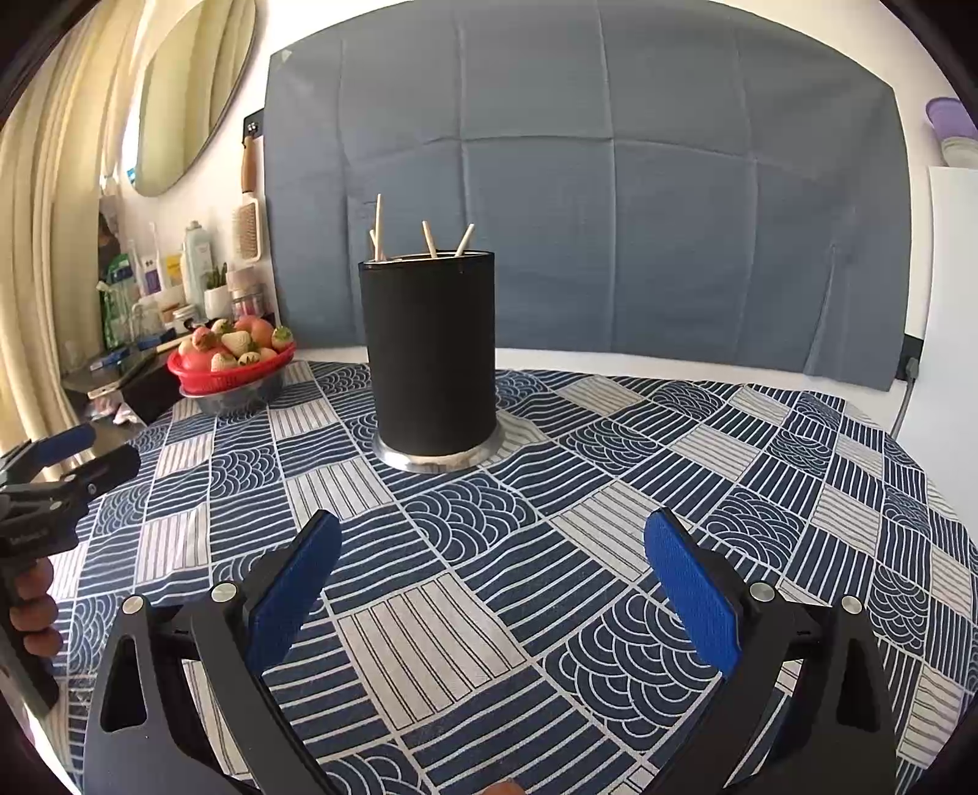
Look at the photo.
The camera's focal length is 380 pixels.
Does the black cylindrical holder at 429,313 stay within the width that fits between gripper fingers opened to 8 in?
Answer:
Yes
Left or right: which way does the red fruit basket at 195,382 travel to reach the black cylindrical holder at 429,313 in this shot?
Answer:
Right
